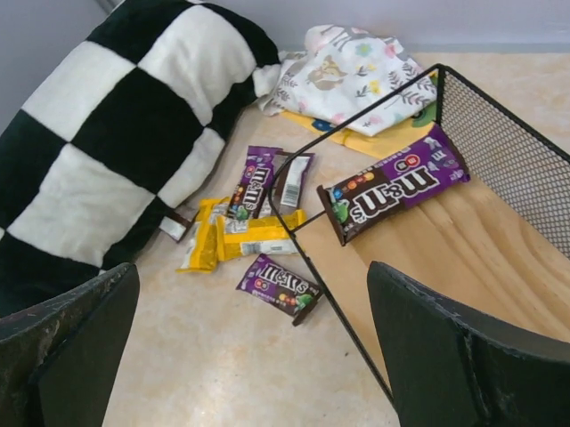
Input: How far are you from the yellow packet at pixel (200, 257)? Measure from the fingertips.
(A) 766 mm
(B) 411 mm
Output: (B)
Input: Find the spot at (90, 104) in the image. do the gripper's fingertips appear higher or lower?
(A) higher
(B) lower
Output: (B)
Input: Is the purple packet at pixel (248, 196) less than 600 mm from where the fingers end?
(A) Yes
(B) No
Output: (A)
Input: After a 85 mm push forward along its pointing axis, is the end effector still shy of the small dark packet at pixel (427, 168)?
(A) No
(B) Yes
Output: (B)
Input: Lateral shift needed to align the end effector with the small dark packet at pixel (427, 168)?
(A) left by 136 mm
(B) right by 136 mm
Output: (B)
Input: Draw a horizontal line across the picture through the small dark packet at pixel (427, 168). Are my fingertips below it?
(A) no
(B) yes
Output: (B)
